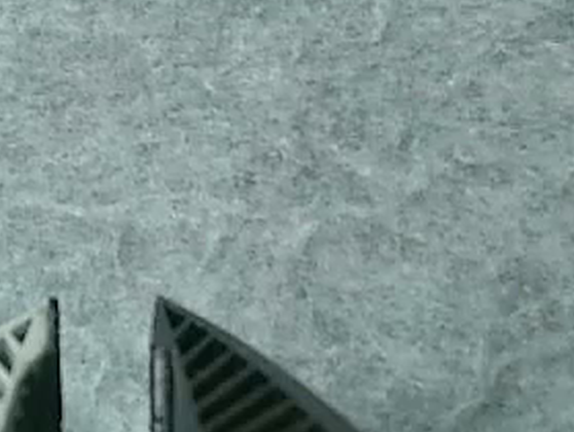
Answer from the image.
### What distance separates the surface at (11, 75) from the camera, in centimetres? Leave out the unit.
22.7

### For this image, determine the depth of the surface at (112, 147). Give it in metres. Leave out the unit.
0.220

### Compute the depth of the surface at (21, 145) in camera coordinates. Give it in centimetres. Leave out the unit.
21.5

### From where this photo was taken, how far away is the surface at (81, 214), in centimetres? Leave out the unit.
20.8

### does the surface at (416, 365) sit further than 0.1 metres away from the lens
Yes

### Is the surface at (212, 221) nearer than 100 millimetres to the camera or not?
No

